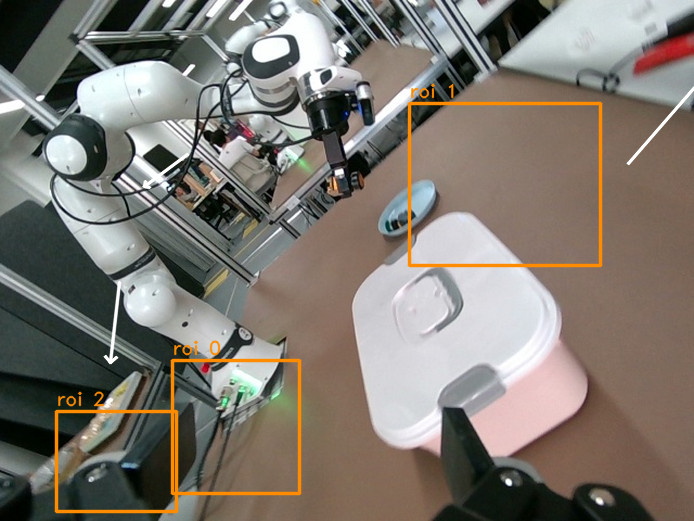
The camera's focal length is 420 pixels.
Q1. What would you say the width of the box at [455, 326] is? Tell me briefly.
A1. Maybe 23.7 centimeters.

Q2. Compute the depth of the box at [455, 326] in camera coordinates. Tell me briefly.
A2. The box at [455, 326] sits about 47.2 centimeters away.

